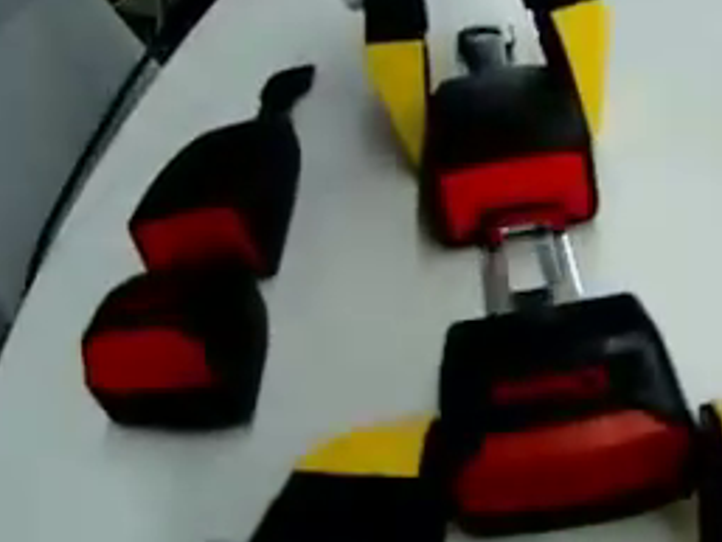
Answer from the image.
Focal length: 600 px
**Could you tell me how far apart point [91, 456] and point [139, 279] really are?
a: 5.8 centimeters
b: 8.7 centimeters**
a: 5.8 centimeters

**Check the photo: how much farther is point [568, 285] than point [355, 467]?
a: 8.3 centimeters
b: 5.6 centimeters
c: 3.8 centimeters
d: 2.6 centimeters**
b: 5.6 centimeters

**Please report the distance between the lens and point [91, 456].
a: 16.6 centimeters
b: 26.0 centimeters**
a: 16.6 centimeters

**camera to point [287, 366] longer than camera to point [448, 51]?
a: No
b: Yes**
a: No

**Point [206, 431] to point [448, 51], how far?
a: 40.9 centimeters
b: 21.4 centimeters**
b: 21.4 centimeters

**Point [139, 279]: less than 10 centimeters from camera?
a: Yes
b: No**
b: No

**How much distance separates the camera from point [206, 431]?
a: 9.4 centimeters
b: 16.1 centimeters**
b: 16.1 centimeters

